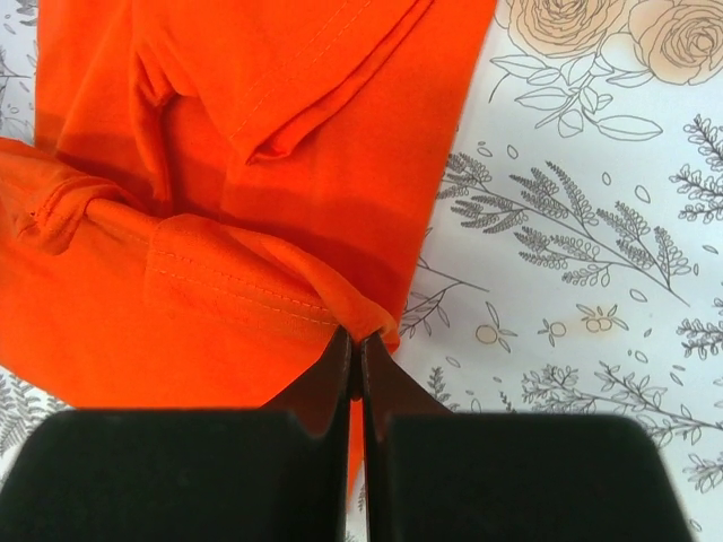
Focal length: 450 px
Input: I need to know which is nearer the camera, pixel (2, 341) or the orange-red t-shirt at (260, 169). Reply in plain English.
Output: Comparing pixel (2, 341) with the orange-red t-shirt at (260, 169), the nearer to the camera is the orange-red t-shirt at (260, 169).
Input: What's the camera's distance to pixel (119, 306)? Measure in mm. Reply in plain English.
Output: Pixel (119, 306) lies at roughly 223 mm from the camera.
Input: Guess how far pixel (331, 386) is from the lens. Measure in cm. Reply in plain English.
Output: Pixel (331, 386) is at a depth of 9.1 cm.
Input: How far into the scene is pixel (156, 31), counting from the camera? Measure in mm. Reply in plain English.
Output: The camera sees pixel (156, 31) at a depth of 181 mm.
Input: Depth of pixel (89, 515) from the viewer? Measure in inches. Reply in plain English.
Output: The estimated depth of pixel (89, 515) from the camera is 1.2 in.
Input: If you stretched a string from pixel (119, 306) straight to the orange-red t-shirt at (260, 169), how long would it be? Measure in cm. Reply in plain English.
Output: Between pixel (119, 306) and the orange-red t-shirt at (260, 169), the distance is 10.4 cm.
